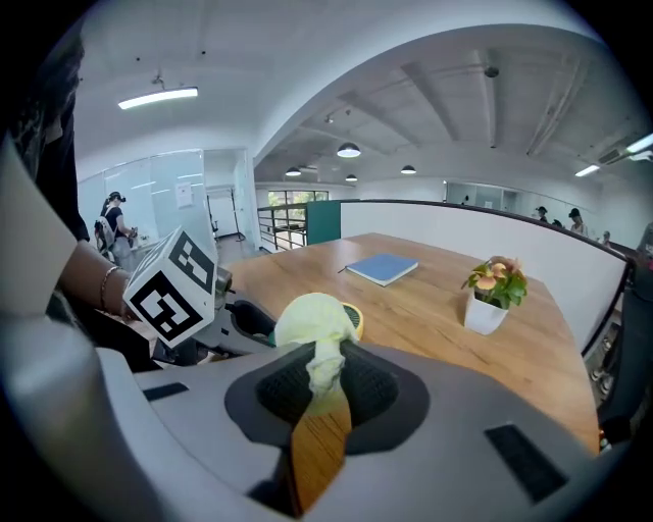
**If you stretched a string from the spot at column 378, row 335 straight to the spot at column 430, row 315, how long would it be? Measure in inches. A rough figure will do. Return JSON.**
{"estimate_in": 5}

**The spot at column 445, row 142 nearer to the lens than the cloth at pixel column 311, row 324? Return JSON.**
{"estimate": false}

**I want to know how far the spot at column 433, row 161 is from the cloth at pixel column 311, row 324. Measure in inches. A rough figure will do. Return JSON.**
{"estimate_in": 246}

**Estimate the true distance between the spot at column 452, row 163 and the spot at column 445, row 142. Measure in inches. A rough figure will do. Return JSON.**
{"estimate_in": 28}

